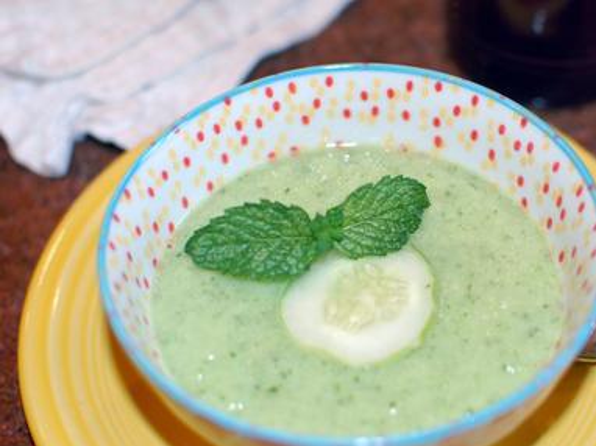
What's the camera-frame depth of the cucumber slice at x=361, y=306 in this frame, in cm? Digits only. 42.4
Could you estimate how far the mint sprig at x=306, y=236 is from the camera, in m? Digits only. 0.438
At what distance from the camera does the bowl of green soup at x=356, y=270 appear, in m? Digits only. 0.435
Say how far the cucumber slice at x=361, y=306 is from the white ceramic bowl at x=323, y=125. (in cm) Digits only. 7.5
